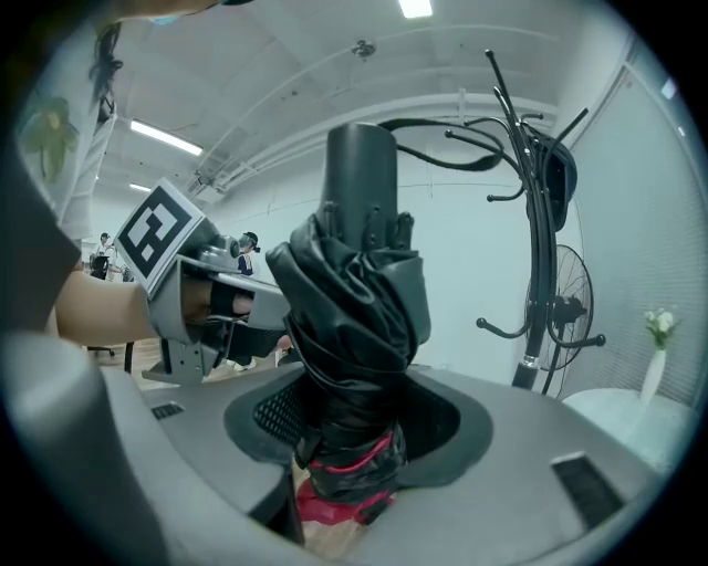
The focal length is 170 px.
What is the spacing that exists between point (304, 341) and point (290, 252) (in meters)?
0.045

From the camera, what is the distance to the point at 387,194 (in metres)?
0.083

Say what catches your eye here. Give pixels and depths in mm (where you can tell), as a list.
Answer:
- folded black umbrella (361, 299): 74 mm
- coat rack (539, 243)

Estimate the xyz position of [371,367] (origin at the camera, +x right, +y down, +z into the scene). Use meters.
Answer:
(0.009, 0.046, 0.080)

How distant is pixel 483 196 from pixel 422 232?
748mm

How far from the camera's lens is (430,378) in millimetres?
76

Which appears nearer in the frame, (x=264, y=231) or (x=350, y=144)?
(x=350, y=144)

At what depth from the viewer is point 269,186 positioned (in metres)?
2.581

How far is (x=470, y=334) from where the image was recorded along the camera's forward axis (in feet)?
4.334

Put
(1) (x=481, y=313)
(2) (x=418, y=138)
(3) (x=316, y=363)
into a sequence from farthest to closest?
(2) (x=418, y=138), (1) (x=481, y=313), (3) (x=316, y=363)

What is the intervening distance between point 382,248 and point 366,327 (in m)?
0.040

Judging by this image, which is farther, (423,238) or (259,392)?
(423,238)

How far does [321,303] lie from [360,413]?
72 millimetres

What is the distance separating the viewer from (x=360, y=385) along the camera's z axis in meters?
0.080

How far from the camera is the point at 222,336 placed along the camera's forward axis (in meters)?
0.116

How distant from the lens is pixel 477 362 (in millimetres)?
1270

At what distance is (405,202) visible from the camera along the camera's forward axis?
162.5 centimetres

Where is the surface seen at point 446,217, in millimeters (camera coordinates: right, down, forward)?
(898, -613, 1457)
